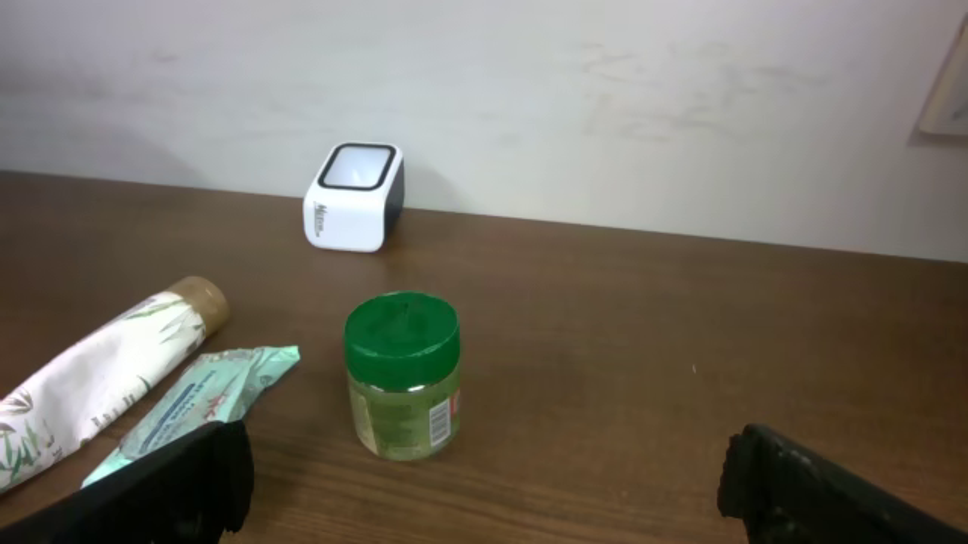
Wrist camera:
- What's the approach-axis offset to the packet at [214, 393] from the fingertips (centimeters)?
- 16.2 centimeters along the approach axis.
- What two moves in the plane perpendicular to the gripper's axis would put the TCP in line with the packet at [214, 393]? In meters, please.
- Shift 0.160 meters left and 0.117 meters down.
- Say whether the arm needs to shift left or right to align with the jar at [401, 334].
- Left, no doubt.
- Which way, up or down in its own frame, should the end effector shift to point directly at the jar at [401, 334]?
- Move the gripper down.
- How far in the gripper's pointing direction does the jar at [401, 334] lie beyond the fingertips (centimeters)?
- Looks like 16.3 centimeters.
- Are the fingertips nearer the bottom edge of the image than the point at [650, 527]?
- No.
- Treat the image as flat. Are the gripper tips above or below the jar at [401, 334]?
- In the image, the gripper tips are below the jar at [401, 334].
